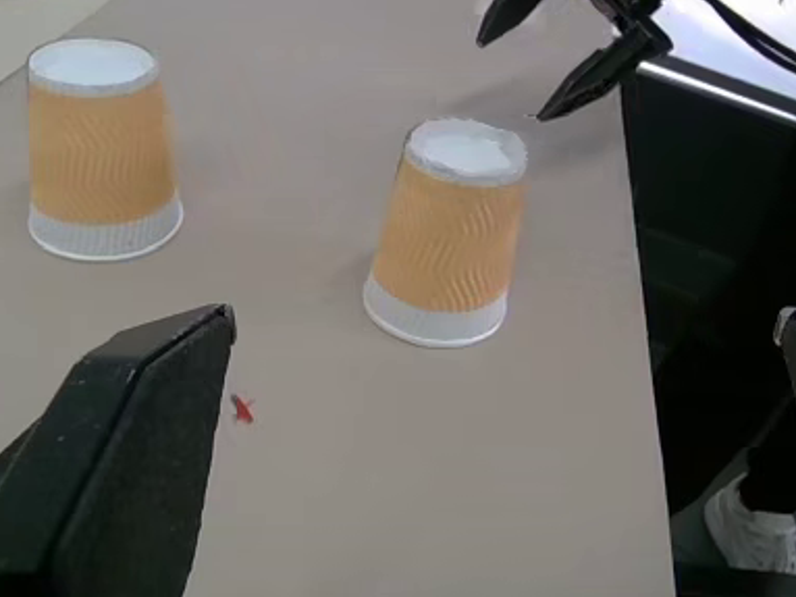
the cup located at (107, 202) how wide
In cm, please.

Roughly 5.9 centimeters

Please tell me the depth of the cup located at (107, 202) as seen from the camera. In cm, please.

Roughly 36.3 centimeters

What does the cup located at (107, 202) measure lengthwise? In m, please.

Roughly 0.099 meters

